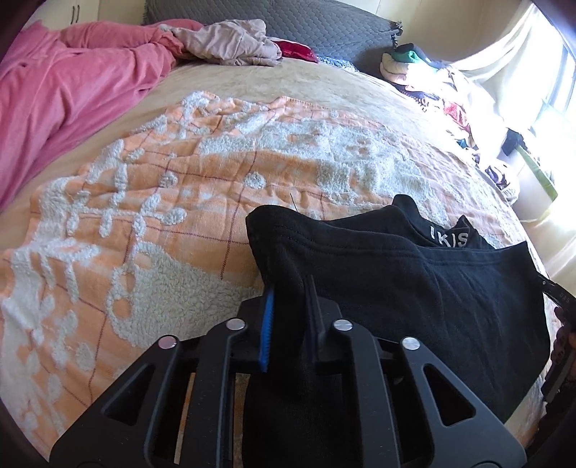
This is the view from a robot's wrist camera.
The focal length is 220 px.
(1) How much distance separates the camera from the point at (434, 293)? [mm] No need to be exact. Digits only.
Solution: 136
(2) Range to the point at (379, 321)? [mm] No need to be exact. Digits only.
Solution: 122
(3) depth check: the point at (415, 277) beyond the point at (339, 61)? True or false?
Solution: False
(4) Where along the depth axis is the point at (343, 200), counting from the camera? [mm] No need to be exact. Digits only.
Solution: 226
